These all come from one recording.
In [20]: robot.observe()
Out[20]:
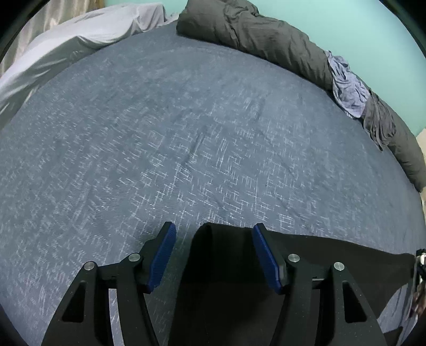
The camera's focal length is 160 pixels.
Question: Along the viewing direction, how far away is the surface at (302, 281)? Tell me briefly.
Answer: 5.4 centimeters or so.

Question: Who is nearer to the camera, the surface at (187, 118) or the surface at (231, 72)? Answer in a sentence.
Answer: The surface at (187, 118) is the nearer one.

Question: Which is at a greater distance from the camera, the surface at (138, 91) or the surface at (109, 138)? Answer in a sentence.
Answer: I think the surface at (138, 91).

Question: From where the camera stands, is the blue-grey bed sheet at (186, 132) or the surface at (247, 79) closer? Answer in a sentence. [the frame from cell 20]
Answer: The blue-grey bed sheet at (186, 132) is the nearer one.

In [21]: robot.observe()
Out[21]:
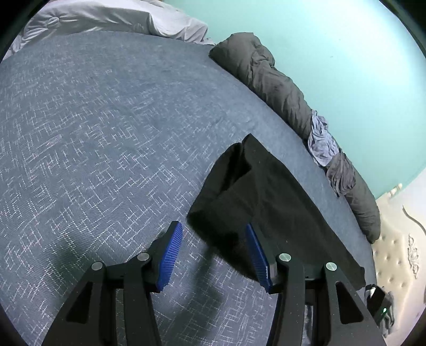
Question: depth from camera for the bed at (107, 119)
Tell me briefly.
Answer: About 15.4 centimeters.

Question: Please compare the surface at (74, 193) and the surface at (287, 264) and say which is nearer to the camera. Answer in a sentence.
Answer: The surface at (287, 264) is nearer the lens.

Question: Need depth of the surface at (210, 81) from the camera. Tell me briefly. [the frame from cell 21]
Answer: Depth: 45.0 centimeters.

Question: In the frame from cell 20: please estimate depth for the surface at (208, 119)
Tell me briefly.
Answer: 24.2 centimeters or so.

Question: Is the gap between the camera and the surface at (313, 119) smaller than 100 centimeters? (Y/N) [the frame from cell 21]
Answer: Y.

